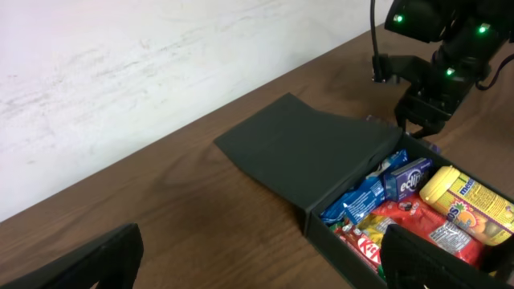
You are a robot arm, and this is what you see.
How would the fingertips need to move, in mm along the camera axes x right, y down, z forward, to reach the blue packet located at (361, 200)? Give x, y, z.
[141, 42, 259]
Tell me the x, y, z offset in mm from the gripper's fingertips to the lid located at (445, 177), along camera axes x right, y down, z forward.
[236, 7, 231]
